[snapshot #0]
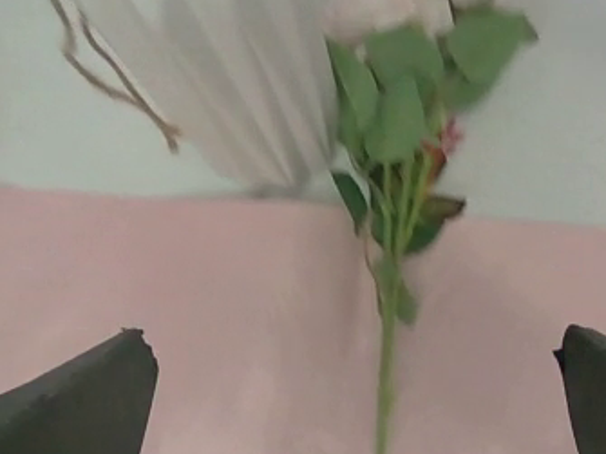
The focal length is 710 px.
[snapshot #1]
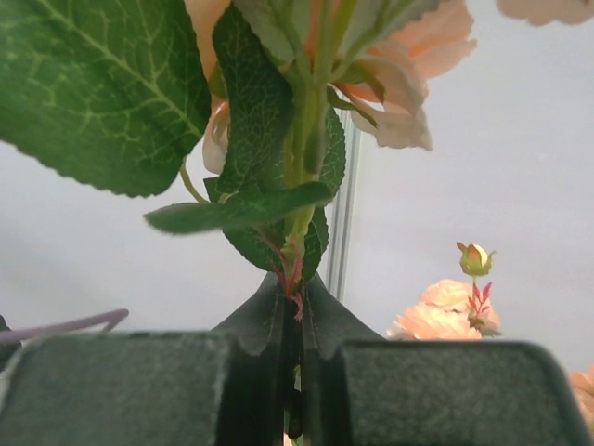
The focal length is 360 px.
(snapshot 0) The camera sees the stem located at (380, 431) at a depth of 36 centimeters.
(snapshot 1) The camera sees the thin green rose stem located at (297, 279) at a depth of 11 centimeters.
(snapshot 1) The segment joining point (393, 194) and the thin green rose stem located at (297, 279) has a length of 57 centimeters.
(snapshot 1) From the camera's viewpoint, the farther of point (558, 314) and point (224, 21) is point (558, 314).
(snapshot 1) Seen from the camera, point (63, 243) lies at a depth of 48 centimeters.
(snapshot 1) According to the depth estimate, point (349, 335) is 8 centimeters from the camera.
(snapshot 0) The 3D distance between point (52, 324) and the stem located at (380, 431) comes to 19 centimeters.
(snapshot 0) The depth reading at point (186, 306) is 40 centimeters.
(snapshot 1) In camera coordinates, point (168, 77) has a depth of 8 centimeters.
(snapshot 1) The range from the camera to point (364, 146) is 70 centimeters.
